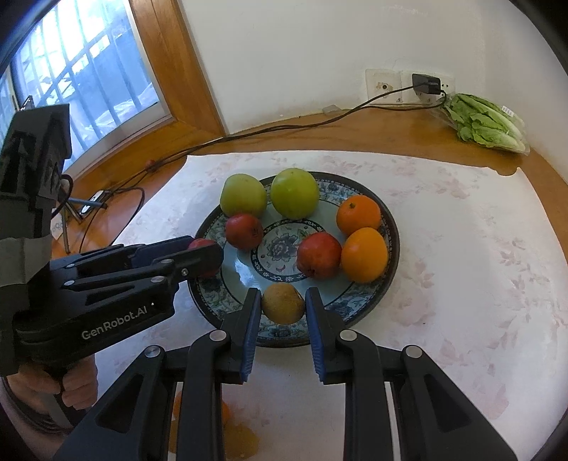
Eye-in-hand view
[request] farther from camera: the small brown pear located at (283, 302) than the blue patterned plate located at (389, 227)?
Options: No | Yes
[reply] No
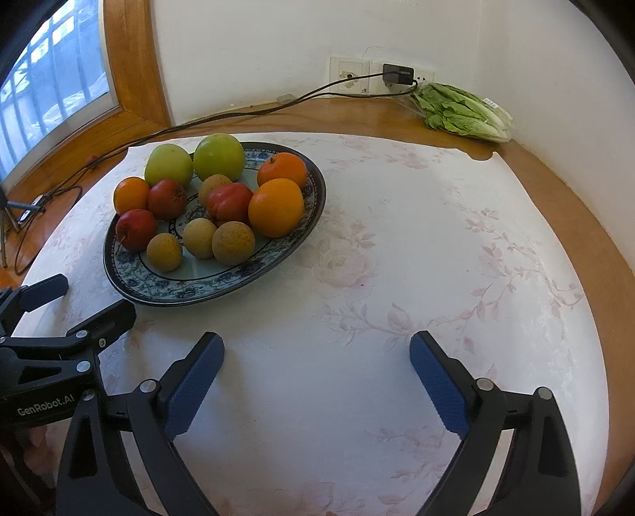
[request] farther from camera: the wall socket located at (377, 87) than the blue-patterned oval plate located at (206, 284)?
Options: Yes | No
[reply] Yes
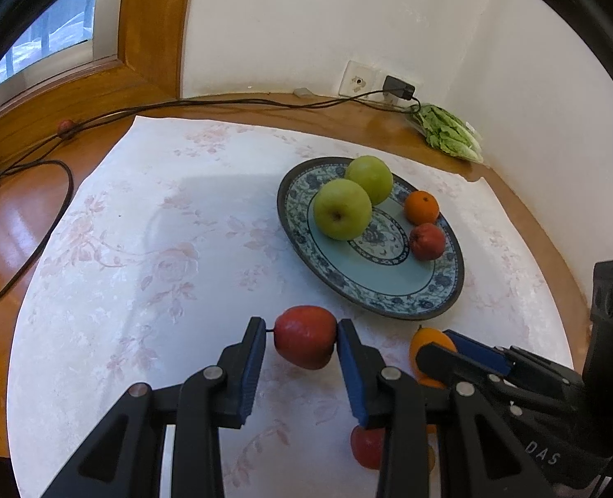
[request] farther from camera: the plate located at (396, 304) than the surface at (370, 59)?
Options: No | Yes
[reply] No
